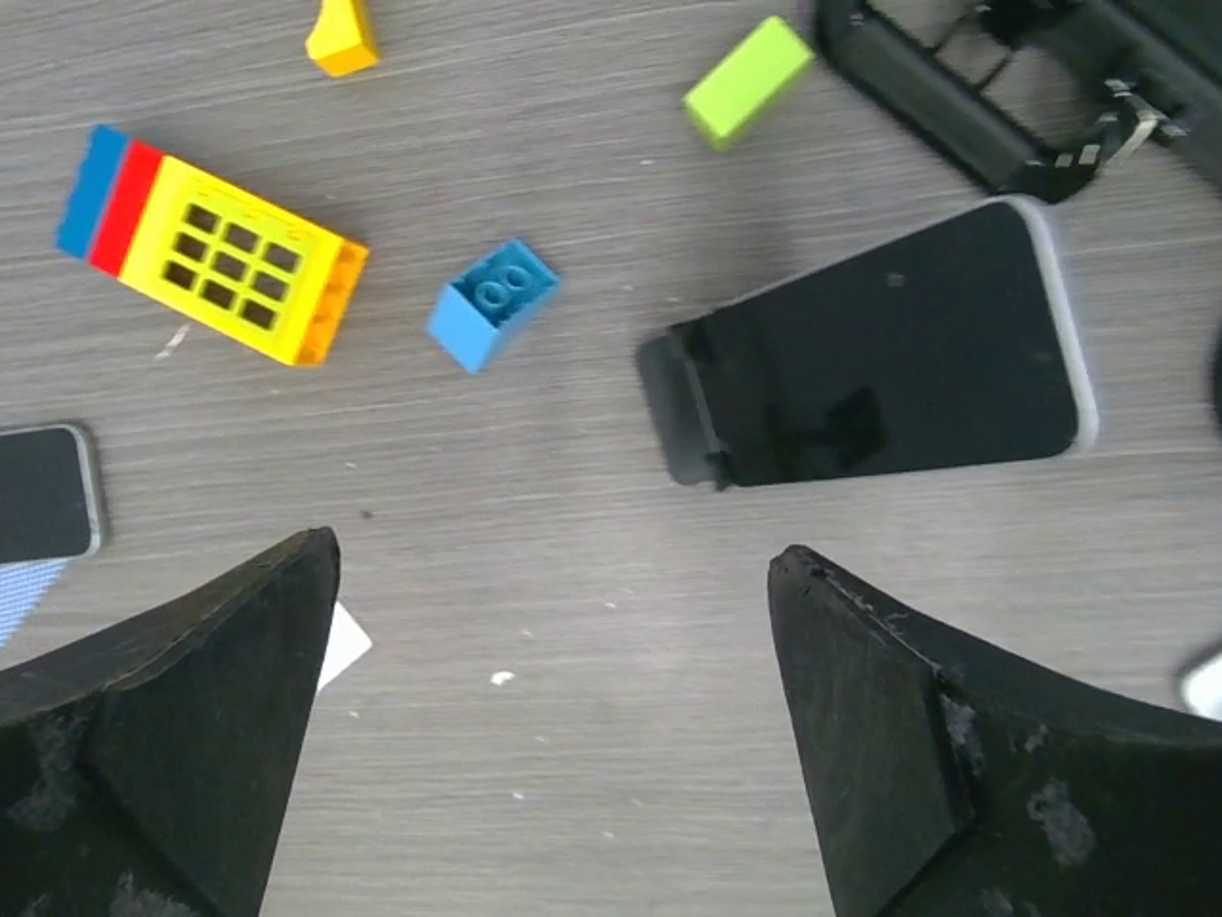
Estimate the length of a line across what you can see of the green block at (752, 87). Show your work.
True size ≈ 2.7 cm
Edge pixels: (724, 59), (769, 104)
Size in pixels = √((769 - 724)² + (104 - 59)²) = 64 px
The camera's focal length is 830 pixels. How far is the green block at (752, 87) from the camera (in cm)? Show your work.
Depth = focal length × true size / size in pixels = 830 × 2.7 / 64 = 35.0 cm
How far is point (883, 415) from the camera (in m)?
0.259
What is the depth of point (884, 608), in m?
0.108
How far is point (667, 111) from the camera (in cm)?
37.8
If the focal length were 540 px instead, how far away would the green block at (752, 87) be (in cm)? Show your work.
Depth = focal length × true size / size in pixels = 540 × 2.7 / 64 = 22.8 cm
